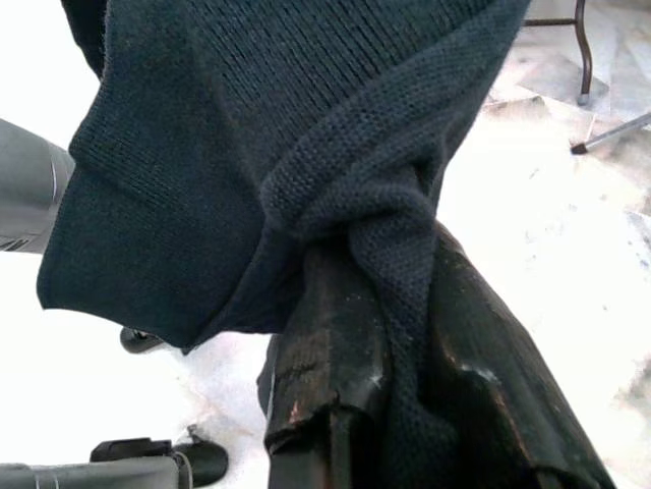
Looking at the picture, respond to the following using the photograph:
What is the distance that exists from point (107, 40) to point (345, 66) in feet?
0.182

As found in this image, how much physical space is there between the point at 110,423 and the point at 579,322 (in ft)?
3.027

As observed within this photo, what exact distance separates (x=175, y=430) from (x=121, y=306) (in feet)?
2.222

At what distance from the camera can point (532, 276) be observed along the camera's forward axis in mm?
896

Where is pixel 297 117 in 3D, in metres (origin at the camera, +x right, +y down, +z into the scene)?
(-0.005, -0.020, 0.066)

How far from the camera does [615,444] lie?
76.9 cm

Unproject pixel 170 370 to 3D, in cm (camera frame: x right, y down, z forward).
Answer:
(-28.1, 23.4, 73.9)

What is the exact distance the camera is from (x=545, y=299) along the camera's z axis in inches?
34.53

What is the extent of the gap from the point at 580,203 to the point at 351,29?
110.2cm

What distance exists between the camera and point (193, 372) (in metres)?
0.740

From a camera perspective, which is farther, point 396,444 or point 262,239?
point 262,239

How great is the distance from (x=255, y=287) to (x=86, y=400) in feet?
2.517

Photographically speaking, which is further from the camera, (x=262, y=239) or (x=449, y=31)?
(x=262, y=239)

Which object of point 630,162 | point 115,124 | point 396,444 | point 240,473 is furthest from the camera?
point 630,162

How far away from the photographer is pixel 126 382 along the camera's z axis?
0.725 m

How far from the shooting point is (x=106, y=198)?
0.105m

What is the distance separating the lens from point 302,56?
65 mm

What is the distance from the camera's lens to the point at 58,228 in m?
0.109

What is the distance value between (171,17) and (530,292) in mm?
941

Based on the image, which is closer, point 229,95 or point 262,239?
point 229,95

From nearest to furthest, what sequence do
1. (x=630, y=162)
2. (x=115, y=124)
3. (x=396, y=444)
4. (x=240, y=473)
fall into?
(x=396, y=444) → (x=115, y=124) → (x=240, y=473) → (x=630, y=162)

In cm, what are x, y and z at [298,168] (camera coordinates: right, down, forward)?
(-0.4, -1.1, 6.1)

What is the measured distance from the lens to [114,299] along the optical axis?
0.394 feet
